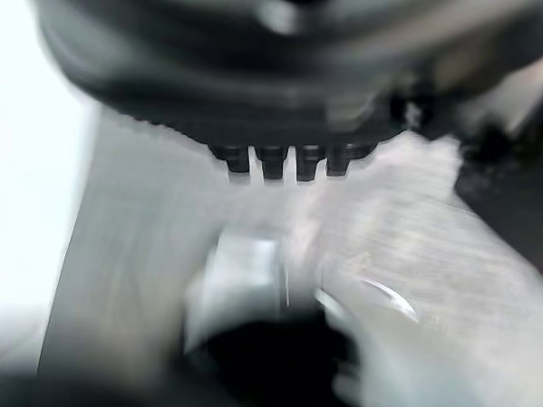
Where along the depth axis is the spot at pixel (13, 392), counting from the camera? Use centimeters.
10.2 centimeters
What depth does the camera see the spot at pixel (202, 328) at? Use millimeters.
127 millimeters
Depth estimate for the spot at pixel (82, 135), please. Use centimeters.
15.2 centimeters
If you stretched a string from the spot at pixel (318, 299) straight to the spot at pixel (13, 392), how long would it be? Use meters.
0.128 meters
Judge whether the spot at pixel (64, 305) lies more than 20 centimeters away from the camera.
nope
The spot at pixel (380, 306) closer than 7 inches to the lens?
yep
